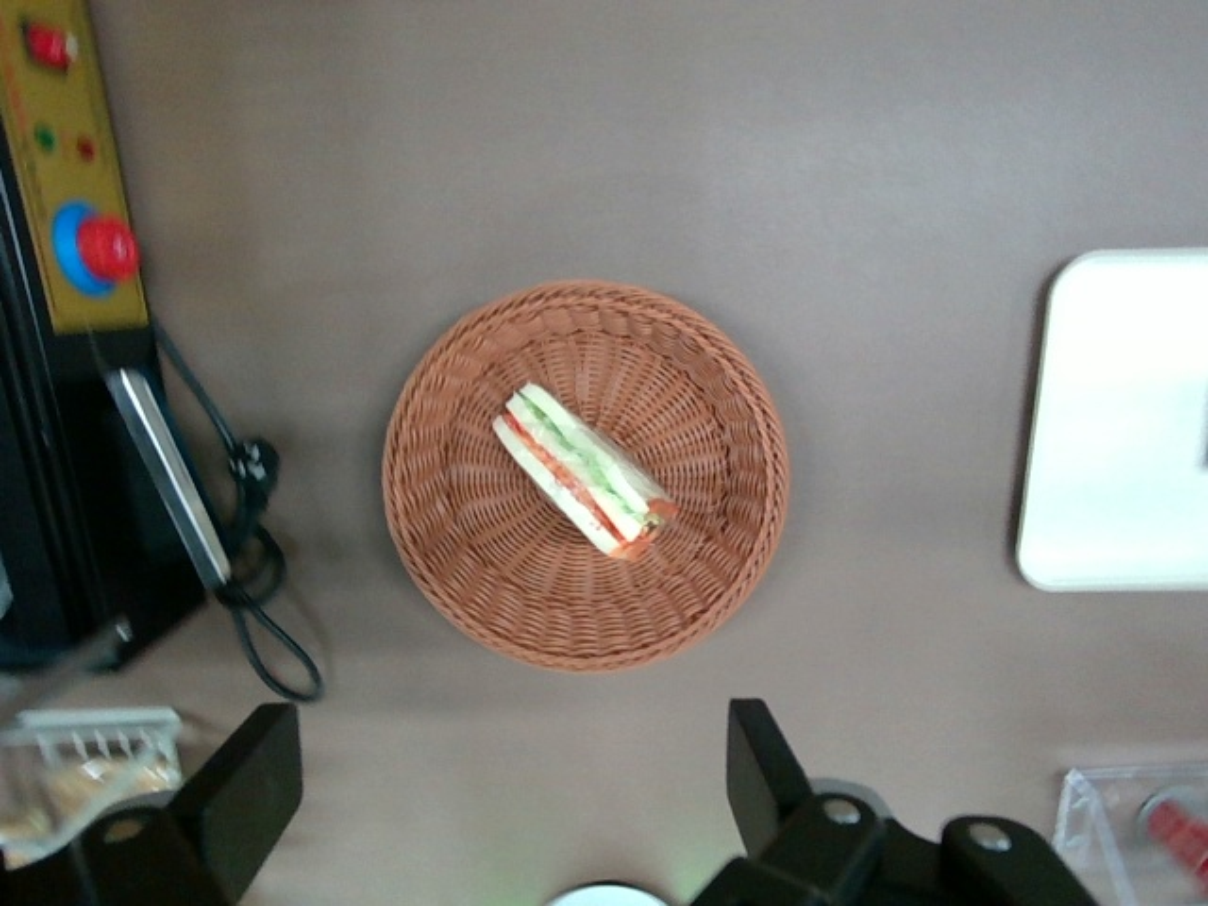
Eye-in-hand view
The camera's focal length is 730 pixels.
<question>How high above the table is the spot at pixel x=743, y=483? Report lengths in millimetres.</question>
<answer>33 mm.</answer>
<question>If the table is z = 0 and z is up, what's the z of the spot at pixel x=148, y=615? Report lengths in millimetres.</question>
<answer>83 mm.</answer>
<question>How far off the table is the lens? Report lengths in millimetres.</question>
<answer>569 mm.</answer>
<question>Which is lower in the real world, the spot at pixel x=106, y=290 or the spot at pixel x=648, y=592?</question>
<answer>The spot at pixel x=648, y=592.</answer>
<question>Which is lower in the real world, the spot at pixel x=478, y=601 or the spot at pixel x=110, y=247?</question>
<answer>The spot at pixel x=478, y=601.</answer>
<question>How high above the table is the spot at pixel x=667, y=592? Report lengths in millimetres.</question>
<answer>24 mm.</answer>
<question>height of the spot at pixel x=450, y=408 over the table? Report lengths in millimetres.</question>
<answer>20 mm.</answer>
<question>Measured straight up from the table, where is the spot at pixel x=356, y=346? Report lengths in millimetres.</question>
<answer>0 mm.</answer>
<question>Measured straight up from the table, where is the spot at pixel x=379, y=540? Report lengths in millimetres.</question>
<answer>0 mm.</answer>
